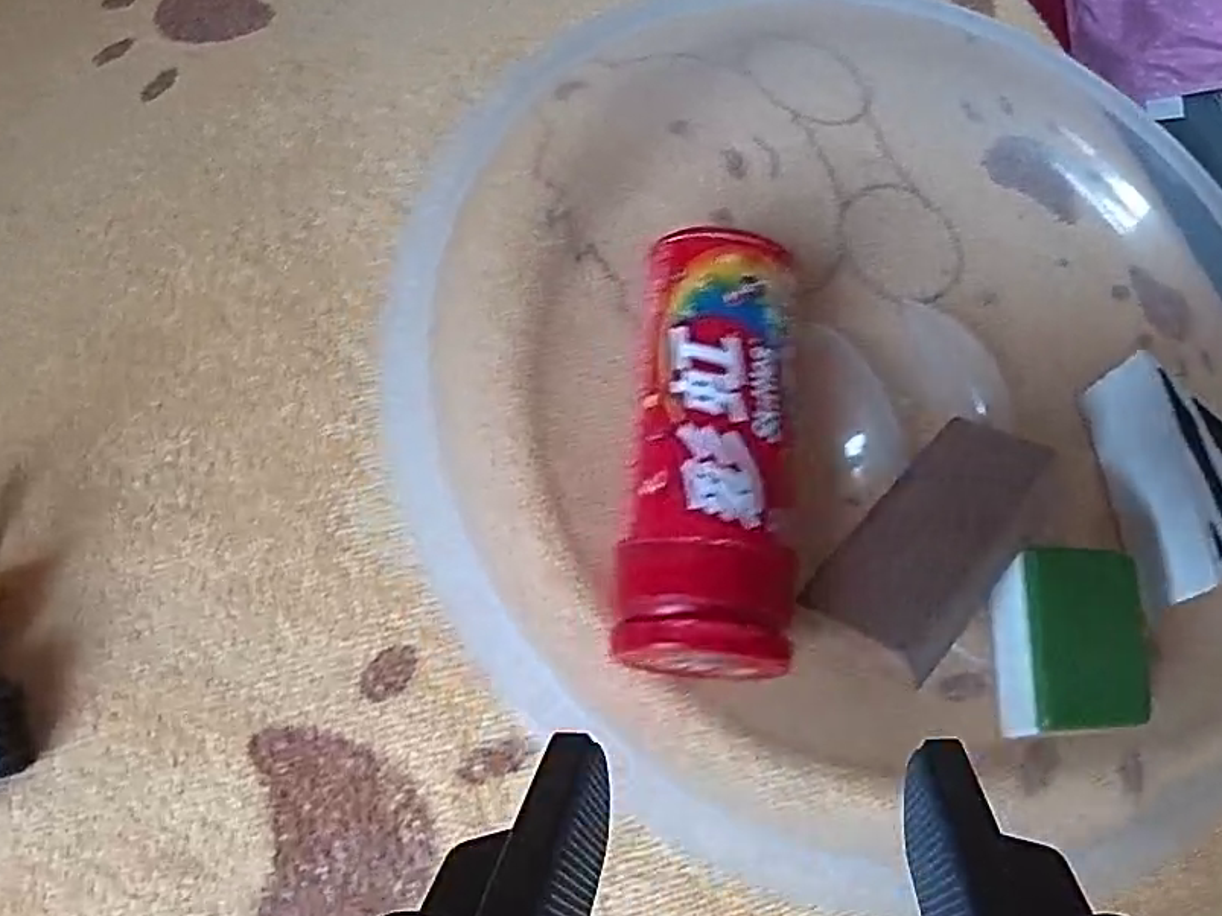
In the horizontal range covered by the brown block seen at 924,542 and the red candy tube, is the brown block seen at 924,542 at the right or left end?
right
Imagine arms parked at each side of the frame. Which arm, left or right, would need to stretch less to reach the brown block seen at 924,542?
right
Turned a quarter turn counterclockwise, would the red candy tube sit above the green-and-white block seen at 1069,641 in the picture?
no
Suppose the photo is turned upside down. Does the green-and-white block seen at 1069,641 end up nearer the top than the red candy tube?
yes
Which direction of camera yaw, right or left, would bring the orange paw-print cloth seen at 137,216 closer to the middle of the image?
left
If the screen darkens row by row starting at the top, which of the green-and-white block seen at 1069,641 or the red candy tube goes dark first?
the red candy tube
